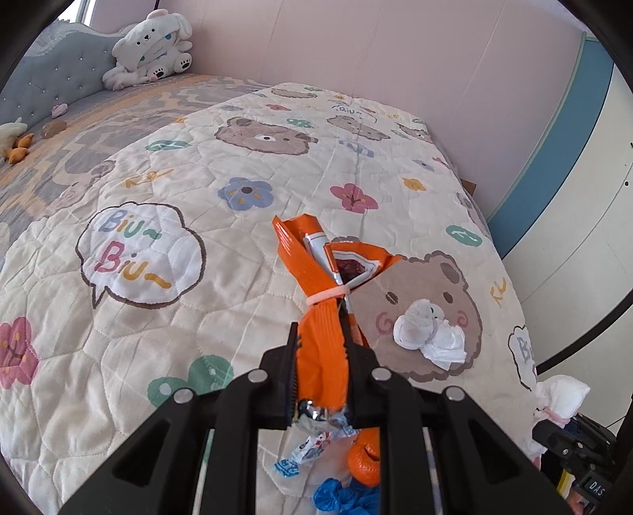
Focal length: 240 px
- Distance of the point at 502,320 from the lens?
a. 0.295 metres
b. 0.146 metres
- a.
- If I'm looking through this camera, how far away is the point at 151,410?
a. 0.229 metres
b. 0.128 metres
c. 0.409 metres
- b.
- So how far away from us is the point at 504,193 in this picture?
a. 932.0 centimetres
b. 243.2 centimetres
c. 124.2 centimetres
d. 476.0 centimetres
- c.
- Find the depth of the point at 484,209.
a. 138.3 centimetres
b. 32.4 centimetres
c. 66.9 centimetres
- a.
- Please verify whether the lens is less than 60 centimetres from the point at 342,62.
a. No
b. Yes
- a.
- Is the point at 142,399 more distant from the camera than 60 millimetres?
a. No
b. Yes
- b.
